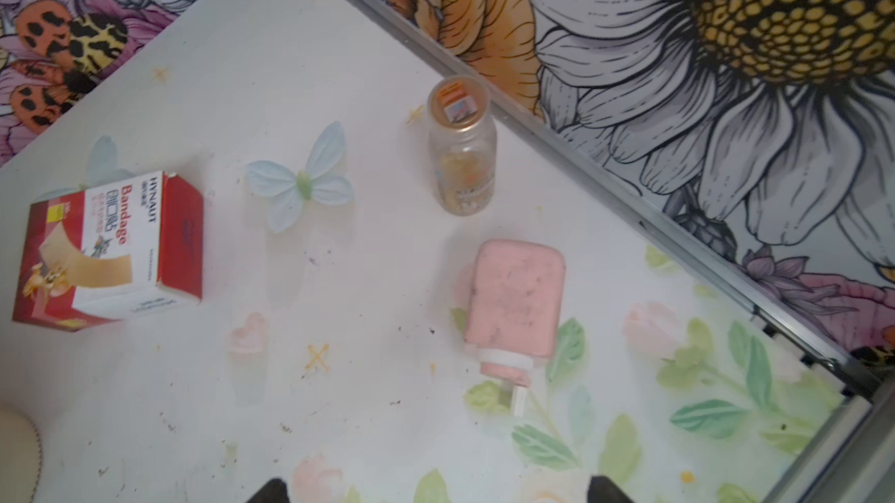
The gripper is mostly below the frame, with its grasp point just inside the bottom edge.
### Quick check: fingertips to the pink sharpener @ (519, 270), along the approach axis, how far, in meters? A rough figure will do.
roughly 0.13 m

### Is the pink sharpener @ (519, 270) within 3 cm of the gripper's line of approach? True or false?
false

